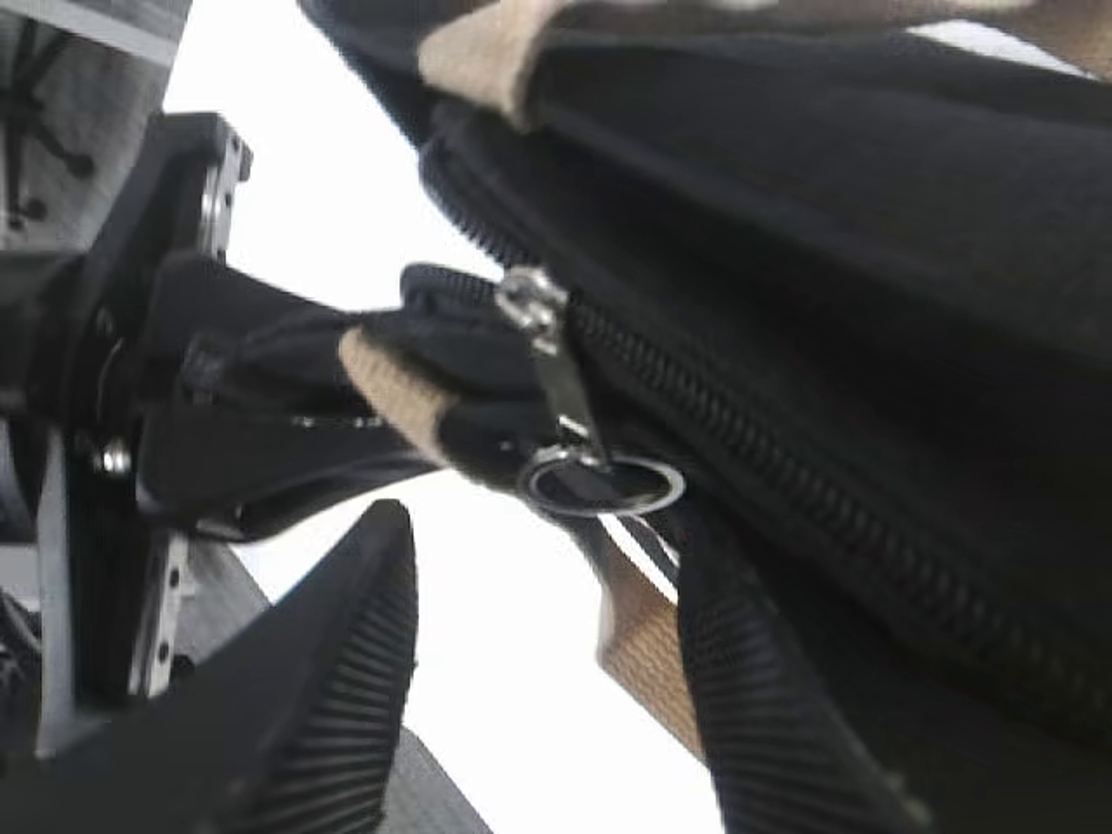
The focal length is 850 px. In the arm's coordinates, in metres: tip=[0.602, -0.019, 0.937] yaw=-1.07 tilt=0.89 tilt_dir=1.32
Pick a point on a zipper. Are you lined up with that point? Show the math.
Zipper: at (1055, 681)
Where the gripper would land if lowered straight down: (923, 530)
Error right in the picture ≈ 0.065 m
Error up in the picture ≈ -0.006 m
Picture right, in the arm's axes = (cos(yaw), sin(yaw)) = (cos(-1.07), sin(-1.07)) = (0.480, -0.877)
Picture up, in the arm's axes = (-sin(yaw), cos(yaw)) = (0.877, 0.480)
Move = error right × picture right + error up × picture up = 0.065 × (0.480, -0.877) + (-0.006) × (0.877, 0.480) = (0.026, -0.060) m
Target = tip + move = (0.602, -0.019) + (0.026, -0.060) = (0.628, -0.079) m
Length of the move = √(0.026² + (-0.060)²) = 0.065 m
Lined up (within 0.02 m)? 0.065 ≥ 0.02, so no
